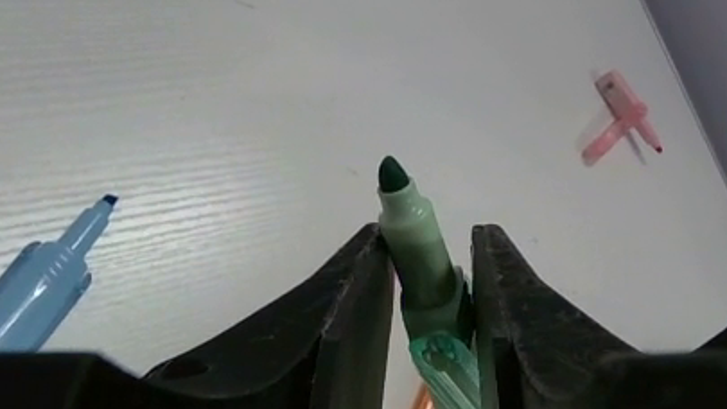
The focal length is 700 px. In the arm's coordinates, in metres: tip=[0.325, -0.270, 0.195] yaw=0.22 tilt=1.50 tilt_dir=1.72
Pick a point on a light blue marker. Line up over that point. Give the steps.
Light blue marker: pixel (18, 313)
Spot straight below the gripper: (141, 406)
Error right in the image ≈ -0.052 m
Error up in the image ≈ 0.021 m
Image right, in the arm's axes = (cos(yaw), sin(yaw)) = (cos(0.22), sin(0.22)) = (0.976, 0.218)
Image up, in the arm's axes = (-sin(yaw), cos(yaw)) = (-0.218, 0.976)
Move = error right × image right + error up × image up = -0.052 × (0.976, 0.218) + 0.021 × (-0.218, 0.976) = (-0.055, 0.009) m
Goal = tip + move = (0.325, -0.270) + (-0.055, 0.009) = (0.270, -0.261) m
Distance to move = √((-0.055)² + 0.009²) = 0.056 m
Lined up before moving (within 0.02 m)? 0.056 ≥ 0.02, so no
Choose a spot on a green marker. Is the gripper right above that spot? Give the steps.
Green marker: pixel (435, 289)
Spot straight below the gripper: (141, 406)
Error right in the image ≈ -0.004 m
Error up in the image ≈ -0.015 m, ignoring height (the point only appears above the landing spot because of the viewpoint)
Image right, in the arm's axes = (cos(yaw), sin(yaw)) = (cos(0.22), sin(0.22)) = (0.976, 0.218)
Image up, in the arm's axes = (-sin(yaw), cos(yaw)) = (-0.218, 0.976)
Move = error right × image right + error up × image up = -0.004 × (0.976, 0.218) + (-0.015) × (-0.218, 0.976) = (-0.001, -0.016) m
Goal = tip + move = (0.325, -0.270) + (-0.001, -0.016) = (0.324, -0.286) m
Distance to move = √((-0.001)² + (-0.016)²) = 0.016 m
Lined up (within 0.02 m)? 0.016 < 0.02, so yes
